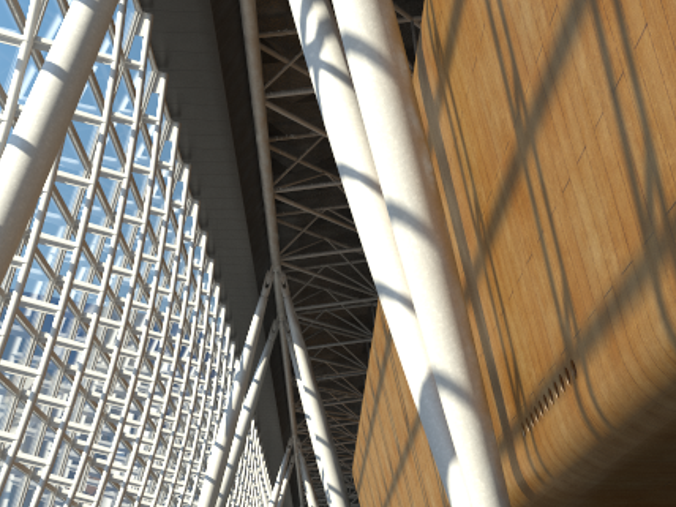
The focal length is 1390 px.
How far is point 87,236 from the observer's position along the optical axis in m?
28.3

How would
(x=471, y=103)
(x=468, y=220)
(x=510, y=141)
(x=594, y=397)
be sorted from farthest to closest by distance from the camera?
(x=468, y=220) → (x=471, y=103) → (x=510, y=141) → (x=594, y=397)

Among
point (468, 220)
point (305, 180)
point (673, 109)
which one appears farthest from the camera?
point (305, 180)

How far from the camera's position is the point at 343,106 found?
1767 centimetres

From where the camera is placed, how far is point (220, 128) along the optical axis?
3371cm

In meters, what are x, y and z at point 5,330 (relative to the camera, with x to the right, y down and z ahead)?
(-4.75, 1.14, 20.55)

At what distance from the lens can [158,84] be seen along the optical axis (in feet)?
100

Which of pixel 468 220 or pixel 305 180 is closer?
pixel 468 220

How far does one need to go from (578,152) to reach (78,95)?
1013 cm

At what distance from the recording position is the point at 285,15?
112ft

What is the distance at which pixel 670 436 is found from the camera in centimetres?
974

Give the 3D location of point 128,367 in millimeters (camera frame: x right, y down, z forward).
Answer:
(-5248, 2899, 35688)

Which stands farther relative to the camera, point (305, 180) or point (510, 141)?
point (305, 180)

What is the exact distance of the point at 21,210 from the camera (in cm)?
1699

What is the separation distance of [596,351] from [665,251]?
2124 mm

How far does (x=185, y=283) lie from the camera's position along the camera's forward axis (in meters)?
41.1

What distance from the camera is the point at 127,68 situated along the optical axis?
28.0 metres

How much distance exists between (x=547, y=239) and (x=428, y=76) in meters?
3.93

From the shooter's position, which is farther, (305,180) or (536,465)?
(305,180)

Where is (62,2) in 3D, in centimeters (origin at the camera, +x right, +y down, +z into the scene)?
(-430, -390, 2308)

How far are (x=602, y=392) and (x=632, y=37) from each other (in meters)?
3.17

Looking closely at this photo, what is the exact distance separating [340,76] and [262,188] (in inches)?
840

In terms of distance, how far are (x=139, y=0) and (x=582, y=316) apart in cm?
1931
